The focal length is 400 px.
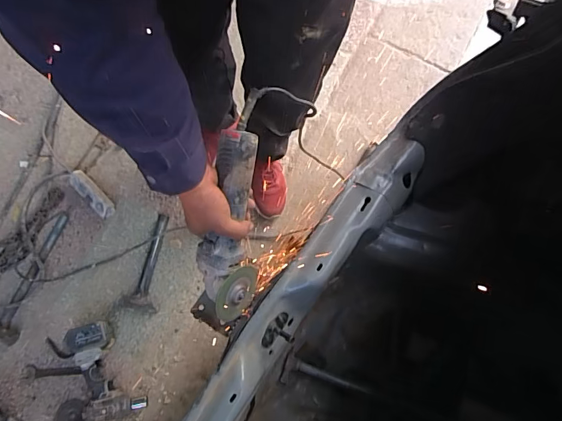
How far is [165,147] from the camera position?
1.463 feet

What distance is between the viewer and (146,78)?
0.397 meters

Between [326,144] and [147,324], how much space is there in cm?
78.6

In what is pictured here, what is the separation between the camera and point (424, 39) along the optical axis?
1493 millimetres

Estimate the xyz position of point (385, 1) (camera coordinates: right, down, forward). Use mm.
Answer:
(355, -724, 1511)

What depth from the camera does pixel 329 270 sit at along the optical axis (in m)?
0.677

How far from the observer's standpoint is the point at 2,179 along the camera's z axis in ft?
3.945

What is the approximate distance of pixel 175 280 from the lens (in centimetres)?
113.1

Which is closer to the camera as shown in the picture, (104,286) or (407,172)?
(407,172)

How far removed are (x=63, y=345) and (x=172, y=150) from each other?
89.1 cm

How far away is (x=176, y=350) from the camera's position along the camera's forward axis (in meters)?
1.076

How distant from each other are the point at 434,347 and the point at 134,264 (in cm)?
84.8

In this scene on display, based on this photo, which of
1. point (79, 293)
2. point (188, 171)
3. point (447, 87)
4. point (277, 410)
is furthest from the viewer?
point (79, 293)

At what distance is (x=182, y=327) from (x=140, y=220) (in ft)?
1.146

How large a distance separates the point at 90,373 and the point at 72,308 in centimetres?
20.6

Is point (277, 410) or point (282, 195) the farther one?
point (282, 195)

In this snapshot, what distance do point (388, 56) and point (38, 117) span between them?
118.2 centimetres

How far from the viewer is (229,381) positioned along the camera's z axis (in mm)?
602

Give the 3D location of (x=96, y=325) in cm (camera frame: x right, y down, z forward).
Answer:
(-50.1, 31.3, 101.5)

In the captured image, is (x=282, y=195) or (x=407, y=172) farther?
(x=282, y=195)

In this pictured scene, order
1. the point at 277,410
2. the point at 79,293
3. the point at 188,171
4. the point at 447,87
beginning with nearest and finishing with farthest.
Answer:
the point at 188,171 → the point at 447,87 → the point at 277,410 → the point at 79,293

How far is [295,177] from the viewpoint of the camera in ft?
4.209

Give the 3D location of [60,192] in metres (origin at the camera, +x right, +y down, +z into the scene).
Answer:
(-0.691, -0.056, 1.191)
